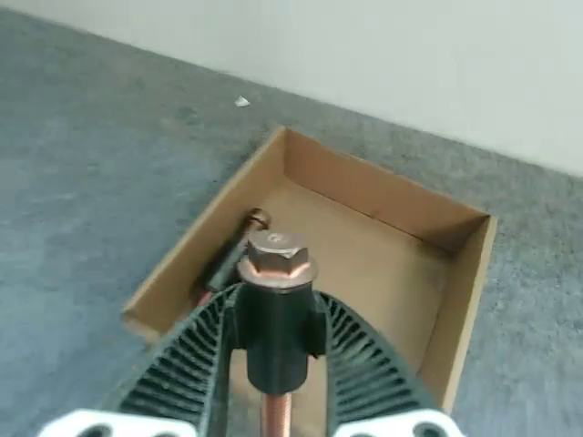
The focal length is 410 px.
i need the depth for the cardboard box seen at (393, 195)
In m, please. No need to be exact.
0.29 m

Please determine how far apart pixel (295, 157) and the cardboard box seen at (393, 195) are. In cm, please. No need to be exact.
8 cm

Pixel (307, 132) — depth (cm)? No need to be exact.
37 cm

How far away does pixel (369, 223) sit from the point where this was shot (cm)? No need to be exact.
31 cm

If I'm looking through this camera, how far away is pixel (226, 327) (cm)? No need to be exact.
11 cm

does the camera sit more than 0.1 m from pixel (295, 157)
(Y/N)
Y

